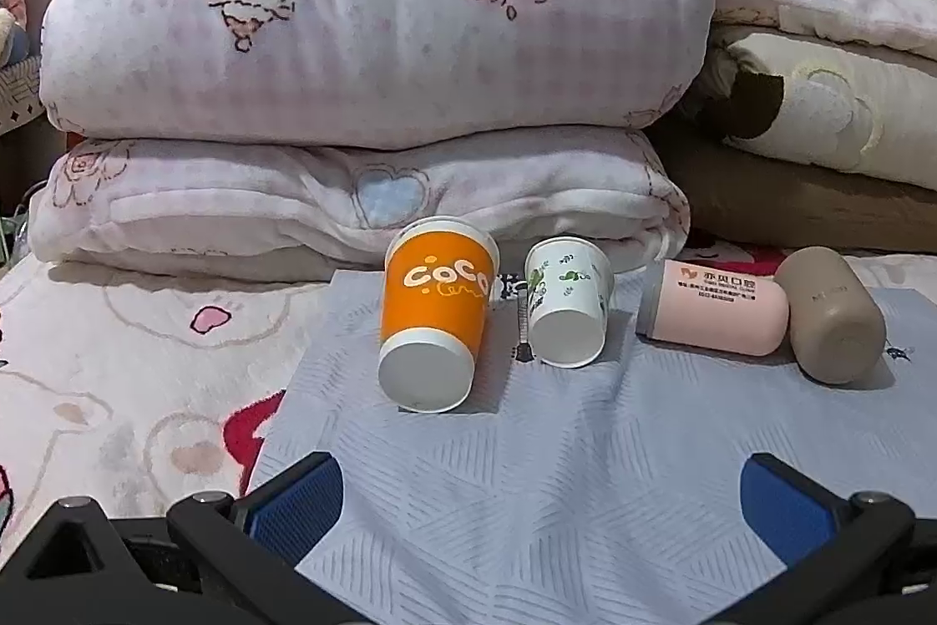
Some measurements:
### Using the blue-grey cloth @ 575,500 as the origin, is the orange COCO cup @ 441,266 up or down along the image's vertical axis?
up

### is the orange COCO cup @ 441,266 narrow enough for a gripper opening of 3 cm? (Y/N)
N

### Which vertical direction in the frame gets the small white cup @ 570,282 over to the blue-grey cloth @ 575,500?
down

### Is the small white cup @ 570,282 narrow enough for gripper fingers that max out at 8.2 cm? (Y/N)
Y

